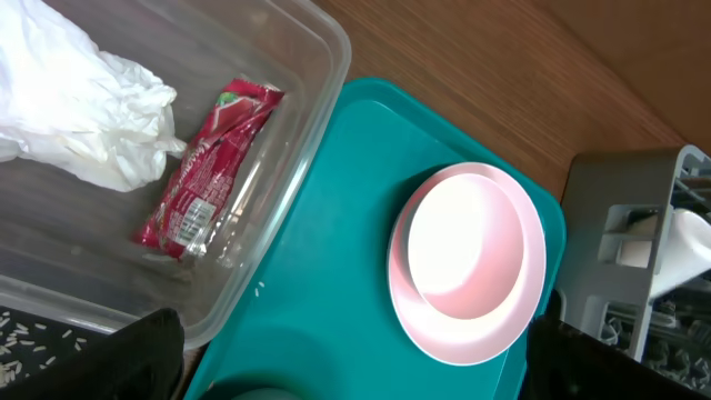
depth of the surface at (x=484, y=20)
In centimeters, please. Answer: About 37.9 cm
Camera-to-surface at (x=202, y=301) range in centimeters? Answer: About 25.2 cm
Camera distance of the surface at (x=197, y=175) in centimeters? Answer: About 24.1 cm
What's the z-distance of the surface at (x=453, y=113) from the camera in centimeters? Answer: About 35.9 cm
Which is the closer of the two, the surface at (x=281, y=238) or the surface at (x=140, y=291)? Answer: The surface at (x=140, y=291)
